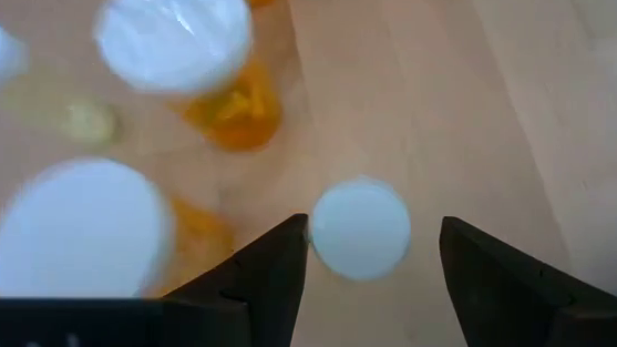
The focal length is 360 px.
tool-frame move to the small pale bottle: 0.2 inches to the left, 0.4 inches up, 0.6 inches back
